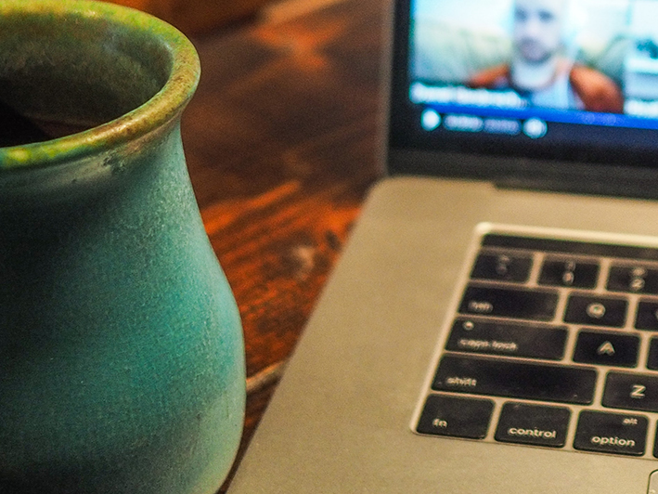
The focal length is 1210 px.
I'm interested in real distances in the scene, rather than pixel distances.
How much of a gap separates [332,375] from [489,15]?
0.58 feet

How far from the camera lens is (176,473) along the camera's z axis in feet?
1.09

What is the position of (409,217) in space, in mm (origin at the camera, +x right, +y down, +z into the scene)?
(35, -13, 517)

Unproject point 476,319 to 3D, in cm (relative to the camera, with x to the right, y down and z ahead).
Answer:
(6, 3, 45)

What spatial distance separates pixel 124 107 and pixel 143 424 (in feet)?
0.29

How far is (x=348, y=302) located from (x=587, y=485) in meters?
0.13

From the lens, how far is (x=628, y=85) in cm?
50

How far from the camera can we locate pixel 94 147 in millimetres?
276

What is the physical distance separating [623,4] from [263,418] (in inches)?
9.0

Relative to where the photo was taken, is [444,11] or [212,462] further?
[444,11]

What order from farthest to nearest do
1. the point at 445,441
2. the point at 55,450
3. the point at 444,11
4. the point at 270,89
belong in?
the point at 270,89, the point at 444,11, the point at 445,441, the point at 55,450

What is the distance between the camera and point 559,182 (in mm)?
517

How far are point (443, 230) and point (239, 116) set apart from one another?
0.19 meters

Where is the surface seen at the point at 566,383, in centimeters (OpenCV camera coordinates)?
(8, 5, 41)

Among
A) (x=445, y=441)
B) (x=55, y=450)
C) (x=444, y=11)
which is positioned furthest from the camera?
(x=444, y=11)

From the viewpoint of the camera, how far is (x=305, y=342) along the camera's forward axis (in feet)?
1.48

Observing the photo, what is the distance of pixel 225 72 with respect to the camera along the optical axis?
2.32ft

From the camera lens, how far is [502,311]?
0.45 metres

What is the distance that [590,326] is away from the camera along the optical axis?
436 mm

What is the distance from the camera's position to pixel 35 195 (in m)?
0.28

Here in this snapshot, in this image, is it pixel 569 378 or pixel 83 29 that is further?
pixel 569 378

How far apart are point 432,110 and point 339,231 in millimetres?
71

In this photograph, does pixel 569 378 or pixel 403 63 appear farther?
pixel 403 63
